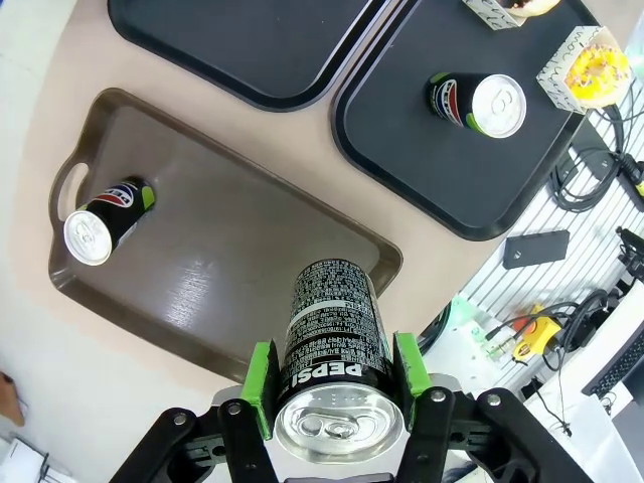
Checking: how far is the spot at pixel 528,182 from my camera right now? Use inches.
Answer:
Around 16 in
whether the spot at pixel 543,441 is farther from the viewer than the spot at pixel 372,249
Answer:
Nope
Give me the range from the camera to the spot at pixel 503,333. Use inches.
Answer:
Around 26 in
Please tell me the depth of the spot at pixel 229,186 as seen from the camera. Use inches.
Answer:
Around 15 in
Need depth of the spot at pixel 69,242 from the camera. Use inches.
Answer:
Around 11 in
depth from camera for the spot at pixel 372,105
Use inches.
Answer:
Around 14 in
